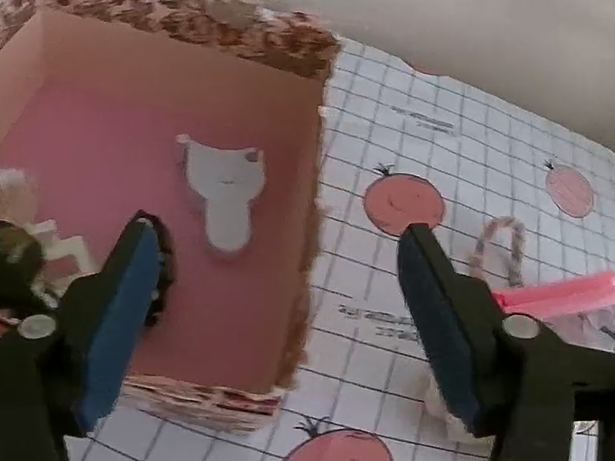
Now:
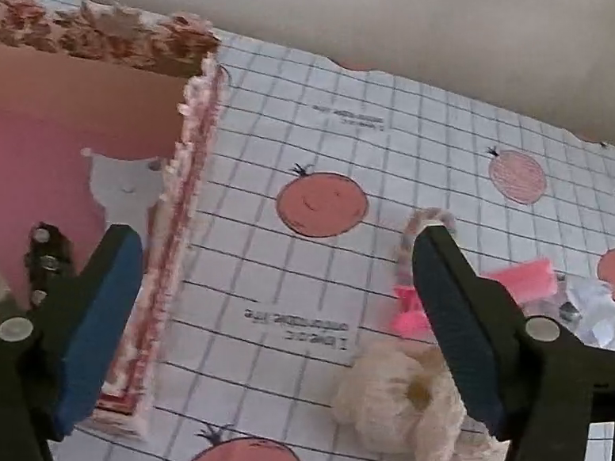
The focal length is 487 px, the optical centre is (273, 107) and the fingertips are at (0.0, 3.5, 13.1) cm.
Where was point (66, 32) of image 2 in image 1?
[171, 13]
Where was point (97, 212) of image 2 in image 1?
[197, 203]
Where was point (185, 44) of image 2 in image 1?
[300, 40]
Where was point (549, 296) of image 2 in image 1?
[610, 306]
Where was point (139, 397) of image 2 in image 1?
[282, 396]
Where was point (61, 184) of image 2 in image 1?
[155, 171]
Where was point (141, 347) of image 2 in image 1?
[294, 346]
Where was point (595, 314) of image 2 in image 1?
out of view
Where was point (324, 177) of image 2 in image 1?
[405, 179]
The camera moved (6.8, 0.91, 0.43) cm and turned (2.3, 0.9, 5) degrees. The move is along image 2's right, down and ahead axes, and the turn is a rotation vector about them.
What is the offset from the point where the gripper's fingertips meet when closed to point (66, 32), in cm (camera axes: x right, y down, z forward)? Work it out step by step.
Same point in image 1: (171, 13)
Lens distortion: too large to triangulate
Estimated depth ≈ 32.2 cm
Right of the camera ≈ -14.7 cm
Down from the camera ≈ -5.4 cm
Offset = (right, down, depth) − fingertips = (-14.7, -5.4, 32.2) − (0.0, 3.5, 13.1) = (-14.7, -8.9, 19.1) cm
Between the fingers? no
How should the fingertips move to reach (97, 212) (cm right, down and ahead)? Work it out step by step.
Same point in image 1: (197, 203)
Lens distortion: too large to triangulate
Estimated depth ≈ 31.7 cm
Right of the camera ≈ -12.2 cm
Down from the camera ≈ 7.3 cm
Offset = (right, down, depth) − fingertips = (-12.2, 7.3, 31.7) − (0.0, 3.5, 13.1) = (-12.2, 3.8, 18.6) cm
Between the fingers? no
